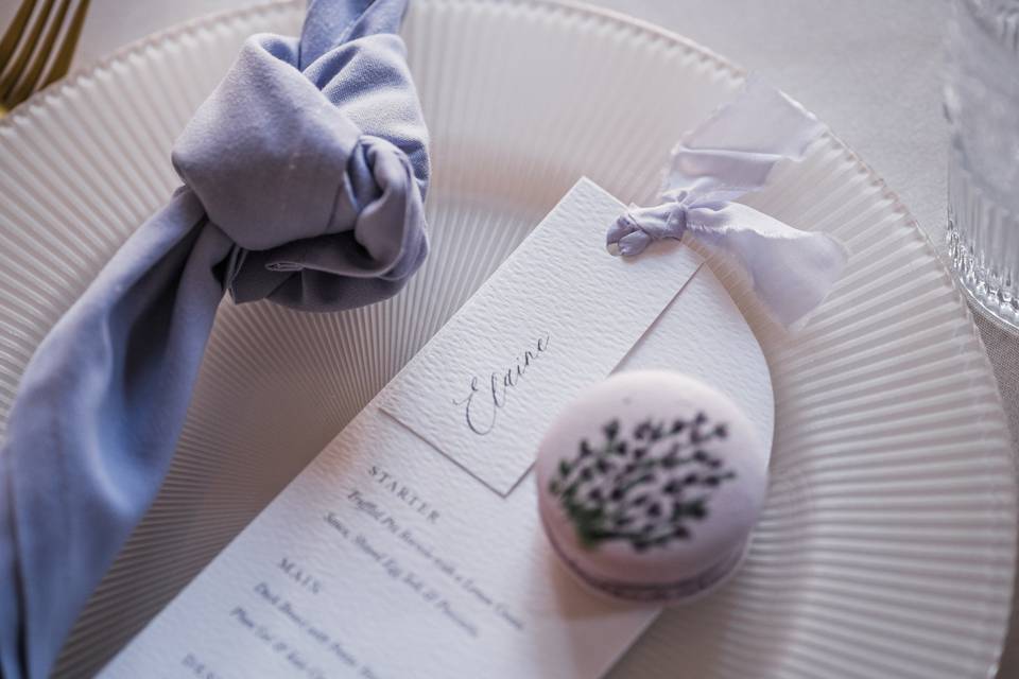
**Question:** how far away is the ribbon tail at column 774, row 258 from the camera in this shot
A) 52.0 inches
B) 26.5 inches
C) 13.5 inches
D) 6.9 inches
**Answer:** C) 13.5 inches

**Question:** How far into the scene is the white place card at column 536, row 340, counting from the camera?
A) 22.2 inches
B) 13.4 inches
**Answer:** B) 13.4 inches

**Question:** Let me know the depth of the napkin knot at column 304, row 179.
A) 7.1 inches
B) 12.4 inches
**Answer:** B) 12.4 inches

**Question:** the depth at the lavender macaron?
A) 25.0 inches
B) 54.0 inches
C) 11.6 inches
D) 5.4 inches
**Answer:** C) 11.6 inches

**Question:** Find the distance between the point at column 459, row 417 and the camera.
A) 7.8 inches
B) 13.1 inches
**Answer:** B) 13.1 inches

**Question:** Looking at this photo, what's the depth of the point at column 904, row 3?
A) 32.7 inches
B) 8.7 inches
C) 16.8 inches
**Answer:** C) 16.8 inches

